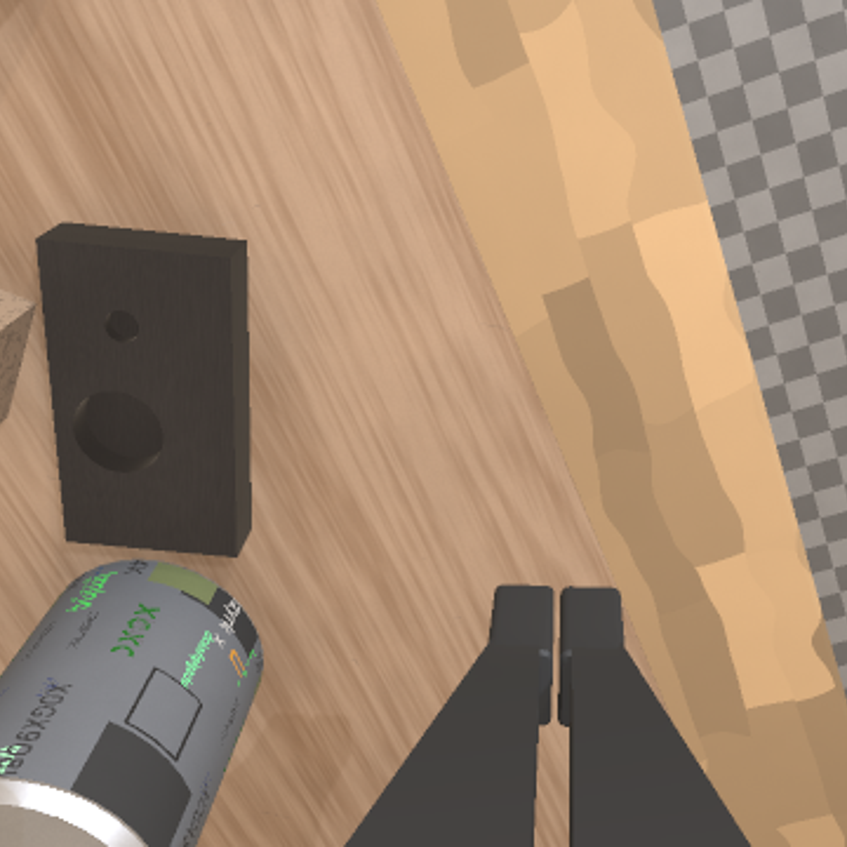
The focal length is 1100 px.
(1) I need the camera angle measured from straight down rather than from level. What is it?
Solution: 26°
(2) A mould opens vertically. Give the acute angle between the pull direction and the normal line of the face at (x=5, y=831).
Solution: 0°
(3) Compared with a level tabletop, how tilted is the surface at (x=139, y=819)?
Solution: 89°
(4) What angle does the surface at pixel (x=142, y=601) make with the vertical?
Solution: 0°
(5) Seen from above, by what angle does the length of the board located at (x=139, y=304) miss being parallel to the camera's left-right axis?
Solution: 87°
